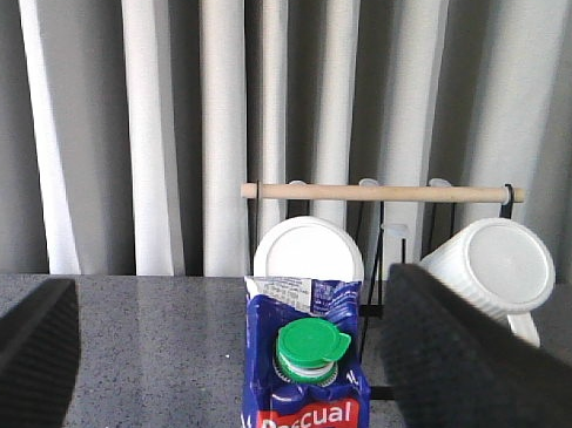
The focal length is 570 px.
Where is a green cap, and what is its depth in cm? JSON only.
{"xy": [310, 344], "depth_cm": 27.8}
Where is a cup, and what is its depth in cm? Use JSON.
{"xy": [496, 264], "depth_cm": 44.8}
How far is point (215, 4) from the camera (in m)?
0.568
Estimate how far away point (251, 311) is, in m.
0.299
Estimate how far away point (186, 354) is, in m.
0.572
